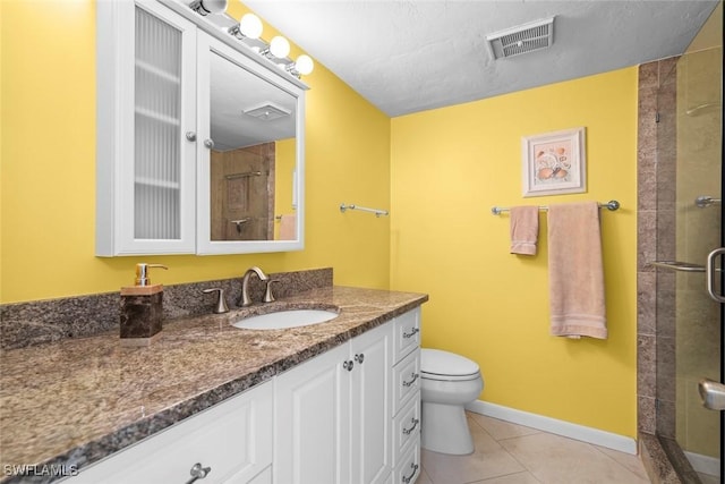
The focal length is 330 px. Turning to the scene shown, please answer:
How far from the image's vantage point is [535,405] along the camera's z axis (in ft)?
6.84

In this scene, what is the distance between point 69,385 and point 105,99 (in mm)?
768

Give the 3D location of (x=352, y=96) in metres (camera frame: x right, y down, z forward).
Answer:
(-0.06, -0.96, 2.15)

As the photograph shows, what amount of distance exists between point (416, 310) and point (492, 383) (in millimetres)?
1124

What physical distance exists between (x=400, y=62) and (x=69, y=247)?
1.73 metres

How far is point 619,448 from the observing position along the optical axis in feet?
6.08

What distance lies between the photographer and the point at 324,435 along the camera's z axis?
0.91 metres

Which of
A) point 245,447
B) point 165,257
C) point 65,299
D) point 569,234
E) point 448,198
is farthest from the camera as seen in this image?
point 448,198

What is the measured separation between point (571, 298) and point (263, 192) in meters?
1.83

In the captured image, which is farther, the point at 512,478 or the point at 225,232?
the point at 512,478

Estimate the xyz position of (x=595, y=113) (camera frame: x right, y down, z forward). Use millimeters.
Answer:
(1389, -764, 1945)

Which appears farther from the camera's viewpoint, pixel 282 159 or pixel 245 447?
pixel 282 159

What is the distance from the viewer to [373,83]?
81.6 inches

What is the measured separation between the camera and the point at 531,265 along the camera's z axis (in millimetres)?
2100

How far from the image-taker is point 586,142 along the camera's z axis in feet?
6.44

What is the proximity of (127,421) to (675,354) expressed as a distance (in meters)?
2.27

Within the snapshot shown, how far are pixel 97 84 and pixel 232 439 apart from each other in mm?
1024

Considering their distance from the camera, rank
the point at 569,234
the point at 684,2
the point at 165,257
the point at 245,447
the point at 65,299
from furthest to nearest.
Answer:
1. the point at 569,234
2. the point at 684,2
3. the point at 165,257
4. the point at 65,299
5. the point at 245,447

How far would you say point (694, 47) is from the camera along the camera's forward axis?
4.87ft

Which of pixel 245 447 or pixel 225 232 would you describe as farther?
pixel 225 232

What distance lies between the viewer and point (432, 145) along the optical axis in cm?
246

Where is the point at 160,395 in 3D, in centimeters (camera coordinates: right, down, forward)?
(-34, 26, 55)

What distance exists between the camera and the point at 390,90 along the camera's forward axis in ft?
7.08
